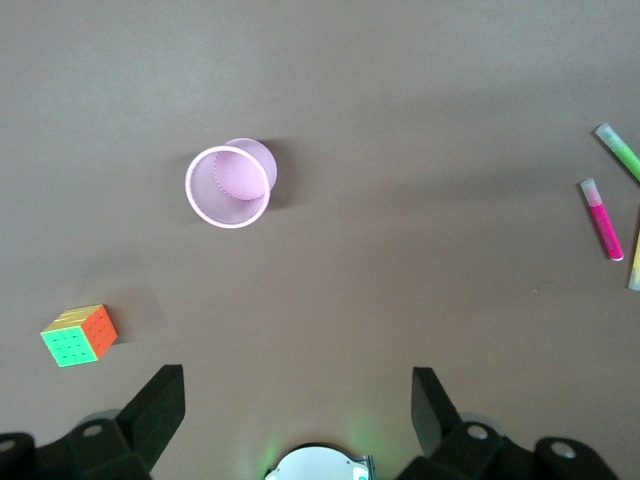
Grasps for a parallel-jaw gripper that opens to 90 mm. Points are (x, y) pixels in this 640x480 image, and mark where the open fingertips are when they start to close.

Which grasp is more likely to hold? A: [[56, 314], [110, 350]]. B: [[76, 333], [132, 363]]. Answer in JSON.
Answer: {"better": "A", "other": "finger_hits_object"}

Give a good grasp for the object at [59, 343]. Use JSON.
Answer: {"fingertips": [[53, 319], [110, 349]]}

